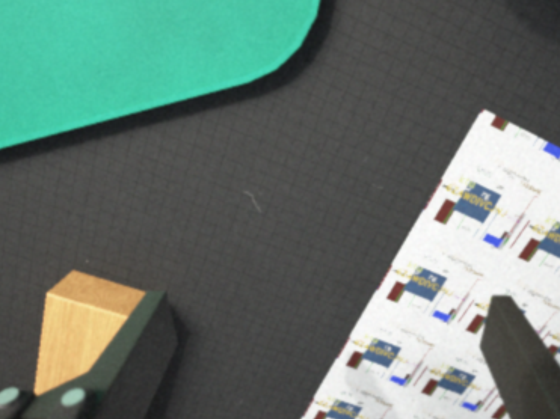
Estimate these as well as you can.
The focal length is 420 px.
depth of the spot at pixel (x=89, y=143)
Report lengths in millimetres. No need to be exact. Looks like 252 mm.
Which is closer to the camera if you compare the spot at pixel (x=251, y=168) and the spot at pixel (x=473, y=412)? The spot at pixel (x=251, y=168) is closer.
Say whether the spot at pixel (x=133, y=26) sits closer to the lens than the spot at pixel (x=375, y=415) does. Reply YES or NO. YES
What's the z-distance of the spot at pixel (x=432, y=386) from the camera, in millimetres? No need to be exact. Somewhere near 288 mm.
